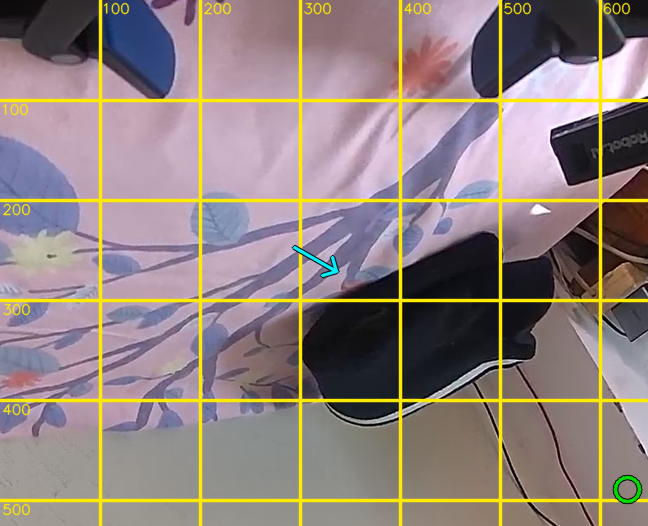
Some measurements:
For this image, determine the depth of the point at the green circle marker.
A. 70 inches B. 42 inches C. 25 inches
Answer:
C. 25 inches
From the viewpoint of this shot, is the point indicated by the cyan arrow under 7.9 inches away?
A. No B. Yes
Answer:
A. No
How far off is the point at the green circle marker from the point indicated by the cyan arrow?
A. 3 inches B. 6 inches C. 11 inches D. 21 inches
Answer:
D. 21 inches
